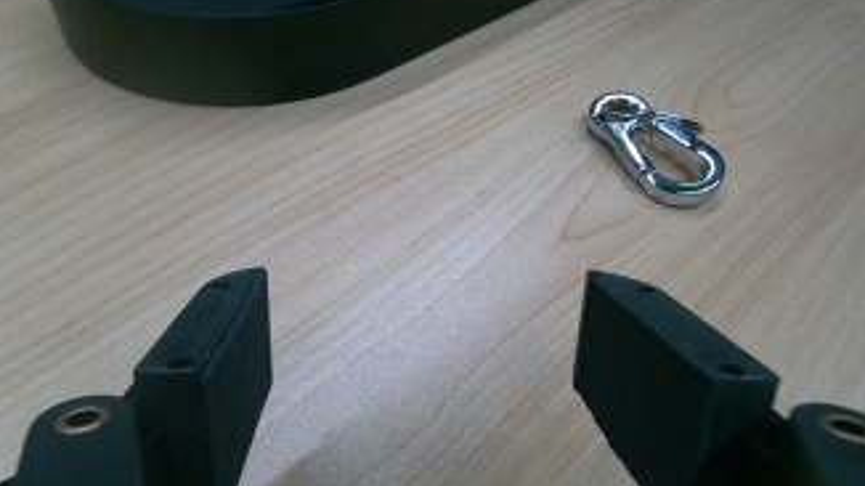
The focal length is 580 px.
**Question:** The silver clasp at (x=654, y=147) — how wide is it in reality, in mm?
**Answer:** 25 mm

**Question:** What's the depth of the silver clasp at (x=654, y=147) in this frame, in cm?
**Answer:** 18.3 cm

